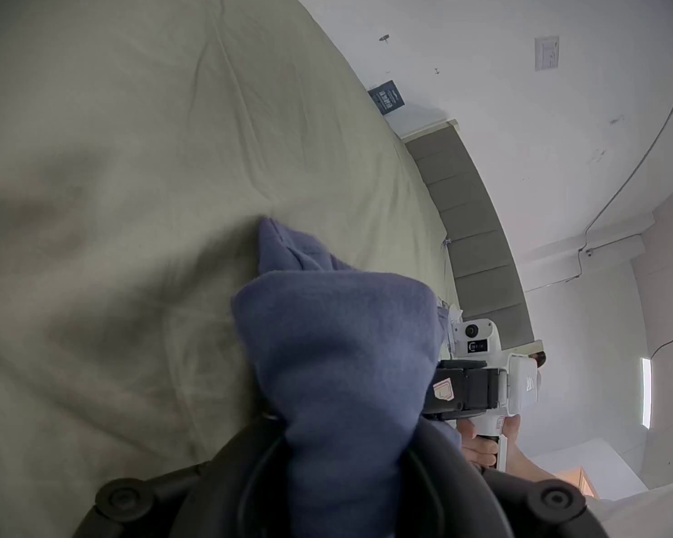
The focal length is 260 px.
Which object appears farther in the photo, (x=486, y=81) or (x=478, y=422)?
(x=486, y=81)

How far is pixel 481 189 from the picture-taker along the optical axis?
1032 millimetres

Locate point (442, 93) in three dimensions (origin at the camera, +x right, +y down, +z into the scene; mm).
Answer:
(514, -882, 1025)

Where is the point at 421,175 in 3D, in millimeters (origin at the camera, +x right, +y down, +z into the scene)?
(415, -467, 1179)

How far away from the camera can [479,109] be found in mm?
1097

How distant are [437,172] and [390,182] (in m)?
0.764

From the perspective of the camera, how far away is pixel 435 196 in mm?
1121

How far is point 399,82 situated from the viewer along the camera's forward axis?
961mm

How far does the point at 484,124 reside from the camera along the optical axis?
1189 millimetres

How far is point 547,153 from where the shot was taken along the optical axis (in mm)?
1282

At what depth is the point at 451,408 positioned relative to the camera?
18.1cm

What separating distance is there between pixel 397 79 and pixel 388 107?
16.8 cm

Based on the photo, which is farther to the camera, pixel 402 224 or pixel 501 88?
pixel 501 88

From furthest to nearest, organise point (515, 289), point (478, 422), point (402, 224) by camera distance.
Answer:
point (515, 289)
point (402, 224)
point (478, 422)

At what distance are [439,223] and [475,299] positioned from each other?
351mm

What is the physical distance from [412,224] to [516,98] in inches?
47.18

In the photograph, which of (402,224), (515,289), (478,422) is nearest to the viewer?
(478,422)

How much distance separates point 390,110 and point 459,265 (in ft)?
2.709

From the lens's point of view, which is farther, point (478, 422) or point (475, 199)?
point (475, 199)

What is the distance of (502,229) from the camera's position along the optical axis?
956 millimetres

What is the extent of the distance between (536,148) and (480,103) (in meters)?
0.609

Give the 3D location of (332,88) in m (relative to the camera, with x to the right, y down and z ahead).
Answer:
(-0.009, -0.328, 0.397)

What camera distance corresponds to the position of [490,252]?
0.963 meters
